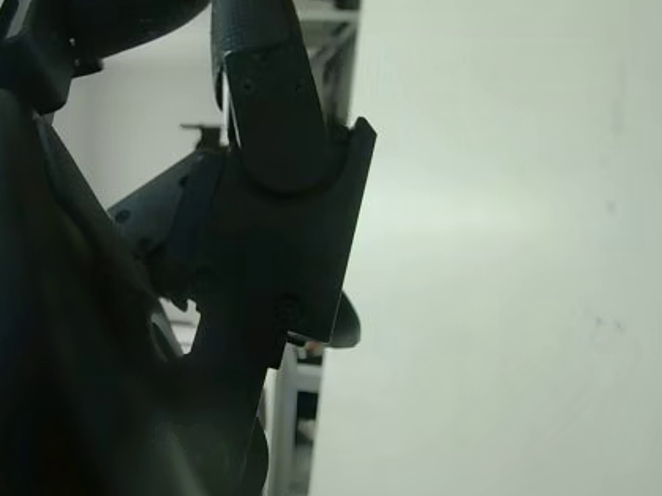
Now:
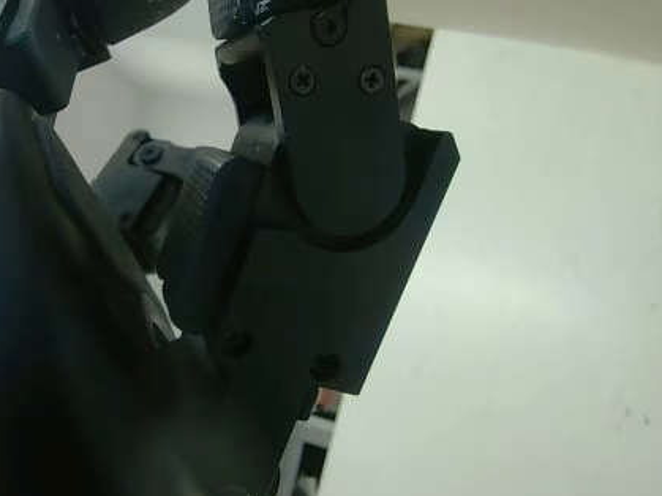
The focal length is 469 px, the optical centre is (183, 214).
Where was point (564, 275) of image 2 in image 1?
[518, 190]
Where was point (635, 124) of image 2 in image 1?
[571, 20]
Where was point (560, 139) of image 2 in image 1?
[497, 51]
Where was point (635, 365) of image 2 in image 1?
[601, 271]
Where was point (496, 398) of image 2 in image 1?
[468, 322]
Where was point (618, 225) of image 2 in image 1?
[566, 129]
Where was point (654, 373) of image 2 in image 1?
[622, 277]
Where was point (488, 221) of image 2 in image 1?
[439, 147]
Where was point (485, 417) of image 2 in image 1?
[460, 343]
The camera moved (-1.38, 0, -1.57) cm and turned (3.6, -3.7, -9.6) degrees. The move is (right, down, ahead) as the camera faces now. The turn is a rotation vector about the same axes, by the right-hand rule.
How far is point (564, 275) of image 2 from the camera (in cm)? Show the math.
Match in image 1: (518, 190)
Lens distortion: small
Without the rotation = (518, 190) rotated by (-3.6, 3.7, 9.6) degrees = (564, 281)
Disparity in y = 281 − 275 = 6 px, too small to triangulate
Depth ≈ 22.1 cm
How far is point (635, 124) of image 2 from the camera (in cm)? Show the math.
Match in image 1: (571, 20)
Lens distortion: too large to triangulate
Depth ≈ 19.3 cm
